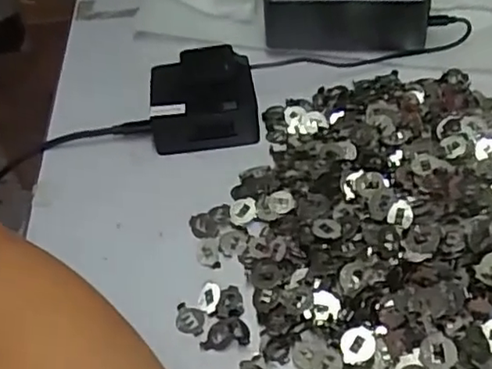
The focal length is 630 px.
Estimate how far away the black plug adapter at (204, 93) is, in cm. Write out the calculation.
Opposite edges: (203, 47), (203, 151)
Actual size ~ 7.8 cm
Size in the image = 151 - 47 = 104 px
Distance = focal length * actual size / size in the image = 630 * 7.8 / 104 = 47.2 cm
